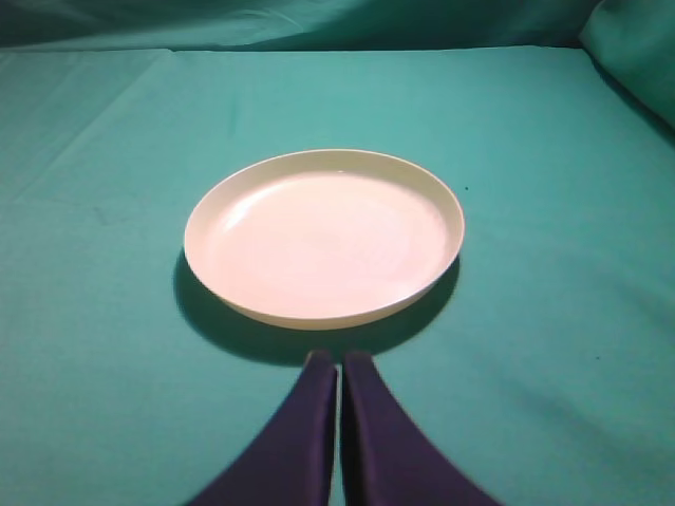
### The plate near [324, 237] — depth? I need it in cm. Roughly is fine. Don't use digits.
Thirty-six centimetres

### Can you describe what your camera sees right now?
A pale pink dish with a cream rim sits empty on a green surface that looks like cloth. The tips of my dark gripper are visible at the bottom edge of the view. Nothing else is resting on the surface.

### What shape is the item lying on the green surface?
Round and shallow, with a raised rim

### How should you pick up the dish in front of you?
Pinch it gently by its raised rim and keep it level as you lift.

